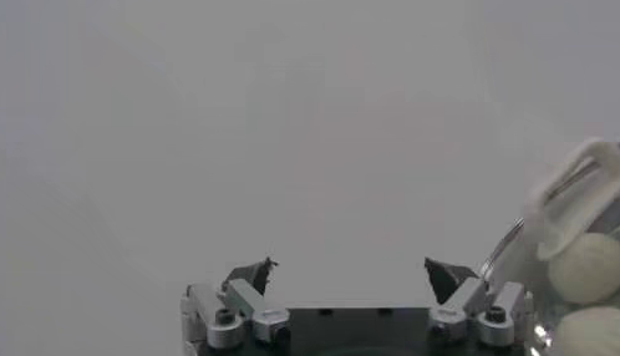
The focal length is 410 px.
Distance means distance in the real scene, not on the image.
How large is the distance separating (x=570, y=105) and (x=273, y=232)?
0.494m

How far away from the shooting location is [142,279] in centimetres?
60.6

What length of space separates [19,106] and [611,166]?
0.723 metres

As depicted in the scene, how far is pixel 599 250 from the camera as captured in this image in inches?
14.27

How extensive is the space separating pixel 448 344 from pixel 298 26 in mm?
537

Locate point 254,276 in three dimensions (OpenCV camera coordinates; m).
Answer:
(-0.029, 0.051, 0.215)

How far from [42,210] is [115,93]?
201mm

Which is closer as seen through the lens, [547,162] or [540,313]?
[540,313]

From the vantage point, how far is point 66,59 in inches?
23.39

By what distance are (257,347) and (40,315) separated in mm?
603

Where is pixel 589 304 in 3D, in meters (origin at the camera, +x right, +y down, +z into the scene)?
(0.263, 0.119, 0.372)

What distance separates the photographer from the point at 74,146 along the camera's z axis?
1.993 feet

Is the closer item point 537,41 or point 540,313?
point 540,313

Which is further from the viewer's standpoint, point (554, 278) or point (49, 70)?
point (49, 70)

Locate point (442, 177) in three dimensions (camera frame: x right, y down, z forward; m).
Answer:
(0.201, -0.001, 0.613)

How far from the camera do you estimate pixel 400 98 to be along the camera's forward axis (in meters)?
0.612

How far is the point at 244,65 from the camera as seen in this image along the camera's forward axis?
0.600m

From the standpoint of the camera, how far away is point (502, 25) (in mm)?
601

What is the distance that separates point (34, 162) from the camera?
1.995 ft

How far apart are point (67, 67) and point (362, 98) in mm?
428

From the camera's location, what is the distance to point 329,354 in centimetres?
14.2
